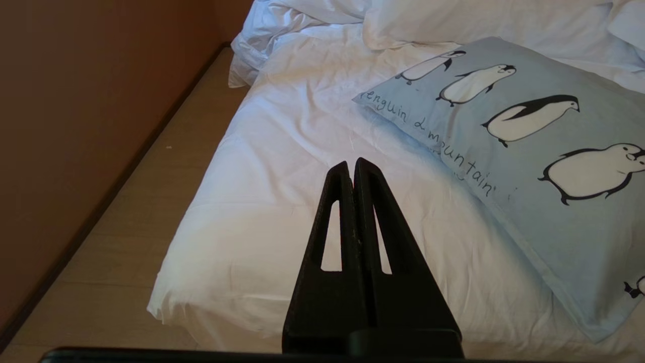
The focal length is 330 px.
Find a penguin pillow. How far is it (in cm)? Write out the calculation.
Position in the image: (531, 126)
Endpoints: (489, 209), (615, 84)
Apparent size = √((615 - 489)² + (209 - 84)²) = 177 px
Physical size ≈ 26.3 cm
Distance = focal length × physical size / apparent size = 330 × 26.3 / 177 = 49.0 cm
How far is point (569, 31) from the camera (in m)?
0.86
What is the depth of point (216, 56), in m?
2.36
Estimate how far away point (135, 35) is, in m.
1.52
